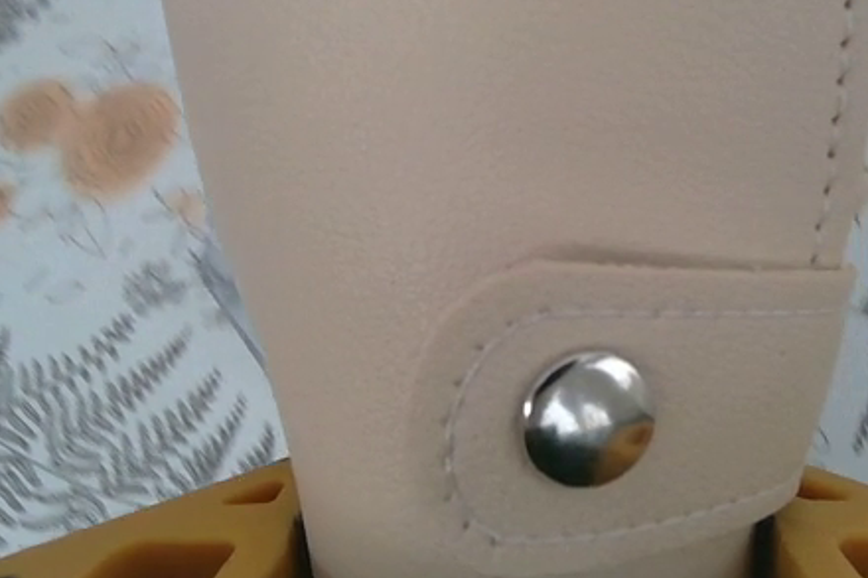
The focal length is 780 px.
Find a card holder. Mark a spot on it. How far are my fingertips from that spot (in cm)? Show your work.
Where the fingertips would meet: pixel (535, 494), depth: about 9.4 cm
Card holder: pixel (529, 115), depth: about 5.6 cm
Ahead = object depth - fingertip depth = 5.6 - 9.4 = -3.8 cm
Right of the fingertips: about -0.1 cm
Down from the fingertips: about -4.1 cm
Total distance = sqrt(ahead^2 + right^2 + down^2) = sqrt((-3.8)^2 + (-0.1)^2 + (-4.1)^2) = 5.6 cm
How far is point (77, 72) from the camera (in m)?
0.292
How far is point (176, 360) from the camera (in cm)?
23.6
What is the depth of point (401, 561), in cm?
6.4
